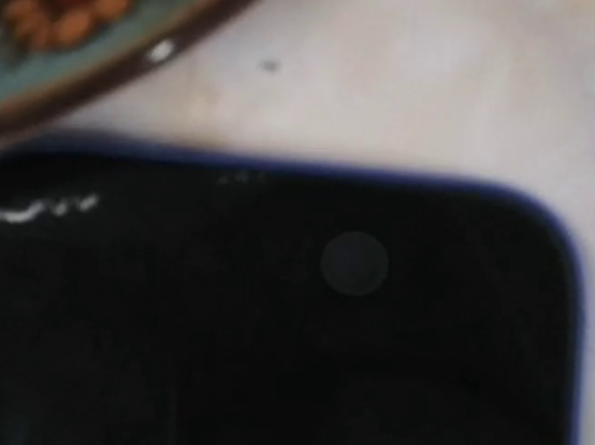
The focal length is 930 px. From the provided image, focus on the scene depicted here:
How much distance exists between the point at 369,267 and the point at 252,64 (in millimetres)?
27

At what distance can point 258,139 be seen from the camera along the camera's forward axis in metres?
0.106

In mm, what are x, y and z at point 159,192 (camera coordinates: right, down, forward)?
(-15, -3, 104)

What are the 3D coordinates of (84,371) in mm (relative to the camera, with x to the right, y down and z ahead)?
(-23, 16, 100)

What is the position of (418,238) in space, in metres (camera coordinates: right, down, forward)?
(0.014, 0.002, 0.104)

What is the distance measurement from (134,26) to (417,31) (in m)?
0.036

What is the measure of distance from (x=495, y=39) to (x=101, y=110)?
0.047 metres

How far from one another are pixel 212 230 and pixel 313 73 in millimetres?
22

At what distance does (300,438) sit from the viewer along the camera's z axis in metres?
0.099

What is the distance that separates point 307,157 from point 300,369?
0.024 metres

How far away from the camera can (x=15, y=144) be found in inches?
4.14

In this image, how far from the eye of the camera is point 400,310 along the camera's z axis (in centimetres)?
10.2

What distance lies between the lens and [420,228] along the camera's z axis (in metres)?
0.104

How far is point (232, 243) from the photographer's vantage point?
10.3 cm

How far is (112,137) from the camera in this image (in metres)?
0.106

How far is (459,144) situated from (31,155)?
4.9 cm

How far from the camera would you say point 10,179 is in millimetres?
104

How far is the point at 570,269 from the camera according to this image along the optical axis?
104mm
